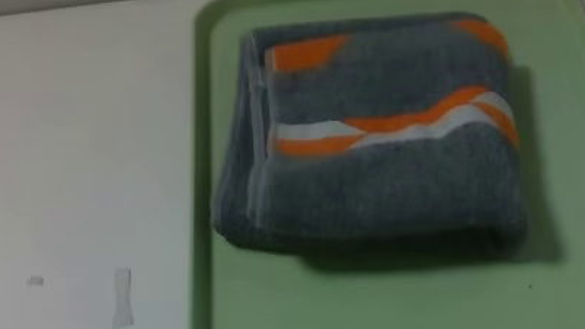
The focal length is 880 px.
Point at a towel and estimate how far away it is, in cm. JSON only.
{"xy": [255, 125], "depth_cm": 50.6}
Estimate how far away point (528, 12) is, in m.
0.614
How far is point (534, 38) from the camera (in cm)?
59.6
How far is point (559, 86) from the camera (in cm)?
56.6
